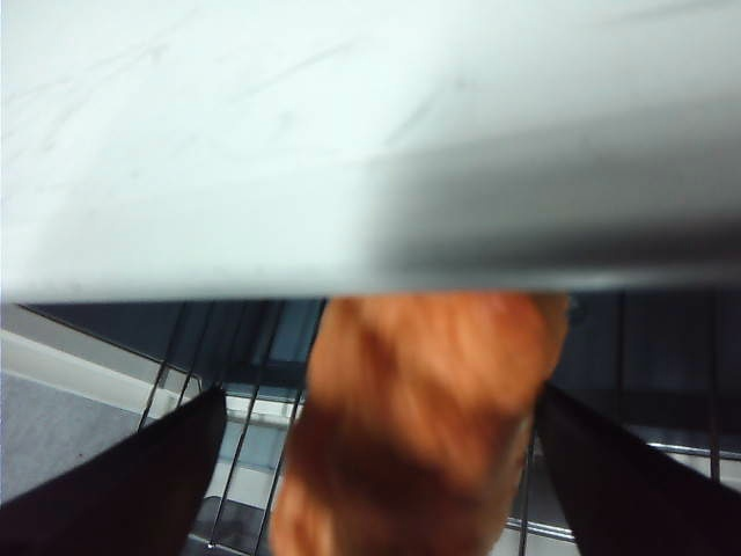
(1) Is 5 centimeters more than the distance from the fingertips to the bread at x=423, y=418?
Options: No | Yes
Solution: Yes
